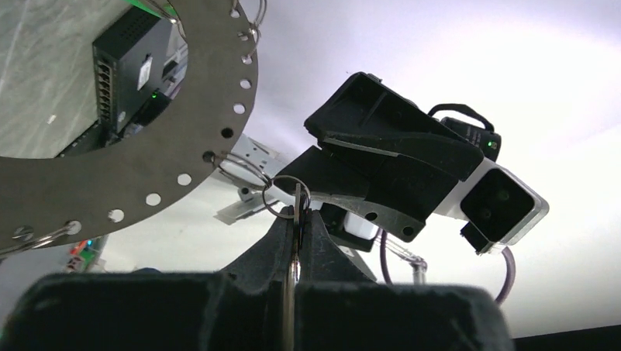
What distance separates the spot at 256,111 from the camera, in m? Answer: 0.87 m.
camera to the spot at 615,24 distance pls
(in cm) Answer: 59 cm.
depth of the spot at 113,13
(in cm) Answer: 30 cm.
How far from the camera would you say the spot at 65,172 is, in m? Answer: 0.12 m.
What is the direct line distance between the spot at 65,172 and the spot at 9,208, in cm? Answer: 2 cm.
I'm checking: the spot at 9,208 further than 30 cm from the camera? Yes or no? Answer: No.
